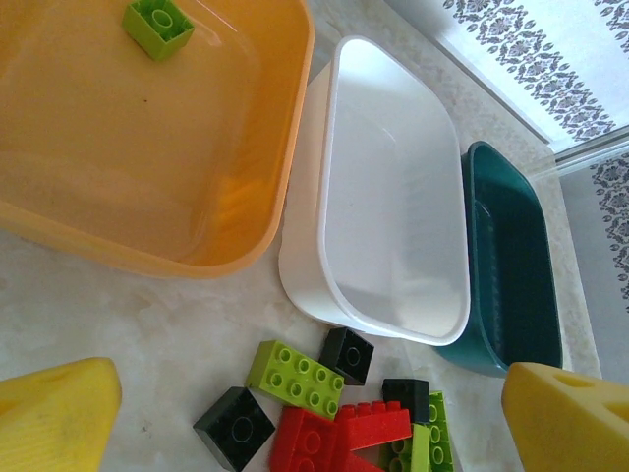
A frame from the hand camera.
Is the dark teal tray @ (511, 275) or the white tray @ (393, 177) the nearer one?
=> white tray
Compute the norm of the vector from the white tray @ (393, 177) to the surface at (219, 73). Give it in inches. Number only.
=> 7.8
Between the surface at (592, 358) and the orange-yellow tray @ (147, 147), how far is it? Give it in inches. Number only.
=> 28.4
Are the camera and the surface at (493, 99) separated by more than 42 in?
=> no
